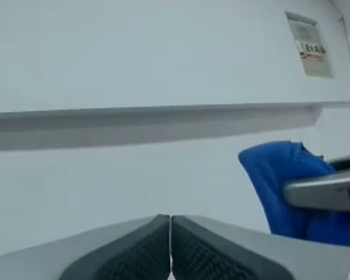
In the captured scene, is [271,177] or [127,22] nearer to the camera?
[271,177]

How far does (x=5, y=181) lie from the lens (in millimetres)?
789

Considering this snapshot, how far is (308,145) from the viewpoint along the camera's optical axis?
4.384 feet

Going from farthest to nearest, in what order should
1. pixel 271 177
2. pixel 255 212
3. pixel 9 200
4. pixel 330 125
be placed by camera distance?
pixel 330 125 > pixel 255 212 > pixel 9 200 > pixel 271 177

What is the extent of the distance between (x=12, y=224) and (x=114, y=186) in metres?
0.557

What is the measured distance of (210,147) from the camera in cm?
109.8

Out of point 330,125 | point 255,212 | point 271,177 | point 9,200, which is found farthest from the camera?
point 330,125

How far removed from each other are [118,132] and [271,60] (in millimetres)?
995

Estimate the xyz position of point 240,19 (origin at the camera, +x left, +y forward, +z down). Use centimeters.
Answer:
(-41.4, 106.2, -73.7)

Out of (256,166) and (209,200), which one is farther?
(209,200)

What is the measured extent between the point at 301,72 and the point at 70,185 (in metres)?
1.545

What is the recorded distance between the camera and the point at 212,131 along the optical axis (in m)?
1.109

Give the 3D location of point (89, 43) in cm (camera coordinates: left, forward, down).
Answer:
(39.3, 79.7, -43.3)

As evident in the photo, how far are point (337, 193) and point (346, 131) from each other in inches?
69.58

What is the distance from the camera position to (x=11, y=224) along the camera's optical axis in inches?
30.72

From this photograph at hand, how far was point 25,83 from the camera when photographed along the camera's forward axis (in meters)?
0.711

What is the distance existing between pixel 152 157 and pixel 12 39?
0.901 m

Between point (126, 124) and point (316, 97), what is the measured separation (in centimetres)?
126.3

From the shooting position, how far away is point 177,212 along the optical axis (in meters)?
1.012

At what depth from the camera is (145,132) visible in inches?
39.36

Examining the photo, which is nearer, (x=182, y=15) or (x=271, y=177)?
(x=271, y=177)

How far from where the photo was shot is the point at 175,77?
35.48 inches

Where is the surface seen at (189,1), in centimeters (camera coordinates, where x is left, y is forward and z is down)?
(-8.7, 96.7, -77.7)
